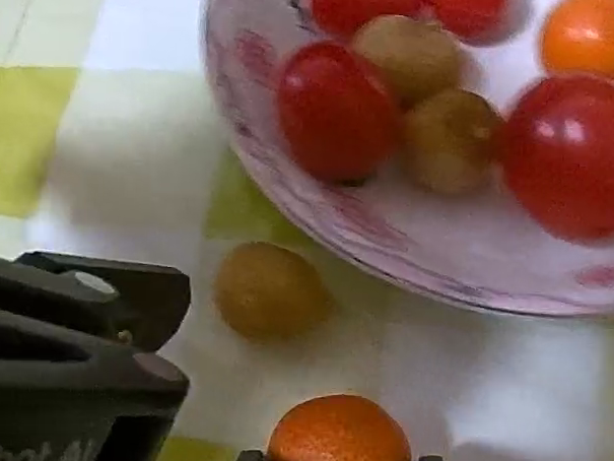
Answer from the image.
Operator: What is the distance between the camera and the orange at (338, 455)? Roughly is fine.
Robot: 137 millimeters.
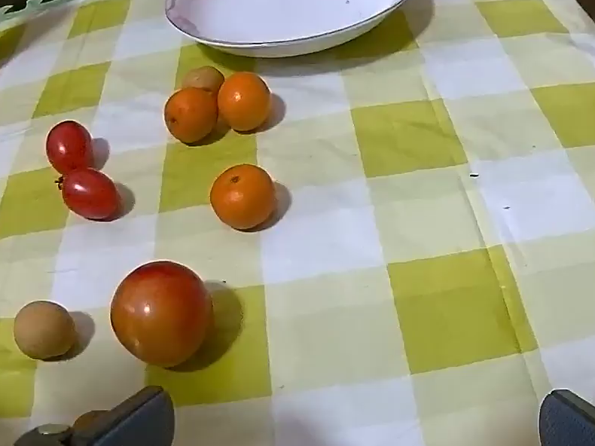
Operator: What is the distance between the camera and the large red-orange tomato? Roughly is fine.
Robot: 211 millimeters.
